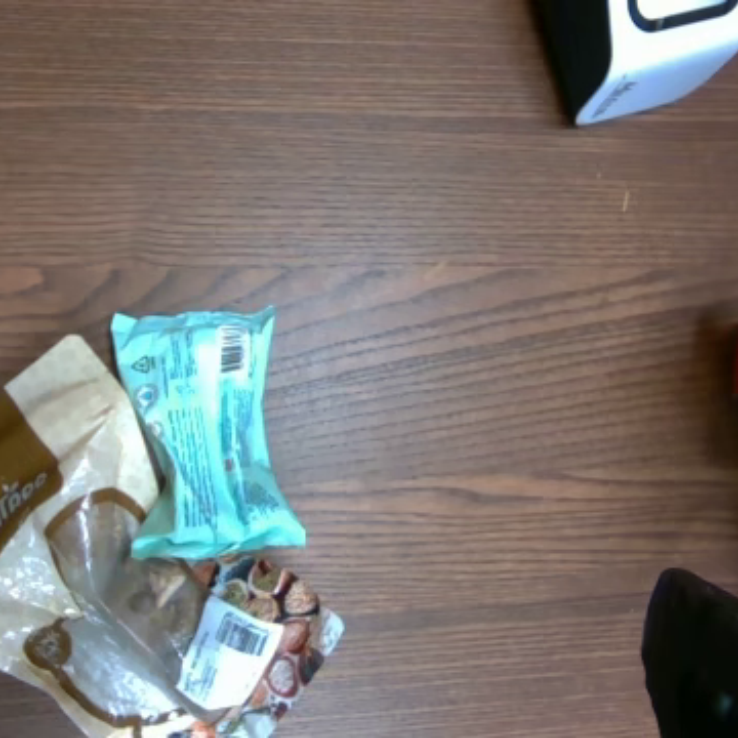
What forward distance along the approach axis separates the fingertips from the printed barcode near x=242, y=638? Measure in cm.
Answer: Moving straight along its axis, the tool tip reaches the level of the printed barcode near x=242, y=638 after 15.3 centimeters.
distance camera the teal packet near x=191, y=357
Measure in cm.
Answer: The teal packet near x=191, y=357 is at a depth of 33.7 centimeters.
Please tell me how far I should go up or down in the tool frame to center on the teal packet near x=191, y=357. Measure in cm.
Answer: In the gripper's own frame, the vertical correction needed to align with the teal packet near x=191, y=357 is 7.0 centimeters down.
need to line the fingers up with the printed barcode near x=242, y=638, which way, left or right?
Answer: To reach the printed barcode near x=242, y=638, the hand has to go left.
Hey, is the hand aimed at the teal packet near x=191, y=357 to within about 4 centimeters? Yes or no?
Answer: No
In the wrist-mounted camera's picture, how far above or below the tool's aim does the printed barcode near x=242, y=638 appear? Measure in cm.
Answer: The up/down move of the end effector in its own frame that lines it up with the printed barcode near x=242, y=638 is 17.6 centimeters down.
